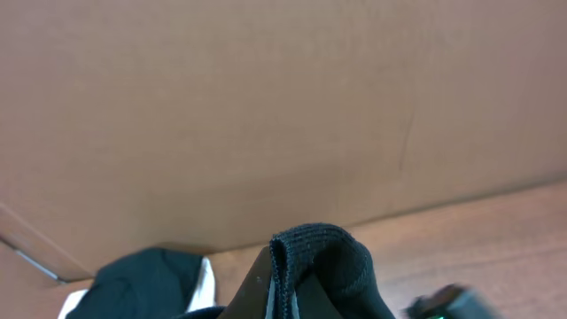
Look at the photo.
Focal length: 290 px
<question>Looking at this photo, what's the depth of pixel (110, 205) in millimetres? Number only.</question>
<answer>585</answer>
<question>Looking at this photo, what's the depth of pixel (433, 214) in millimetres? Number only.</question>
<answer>752</answer>
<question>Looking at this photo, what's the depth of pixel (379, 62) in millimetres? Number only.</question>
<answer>449</answer>
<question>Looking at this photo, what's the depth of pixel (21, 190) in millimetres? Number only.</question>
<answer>534</answer>
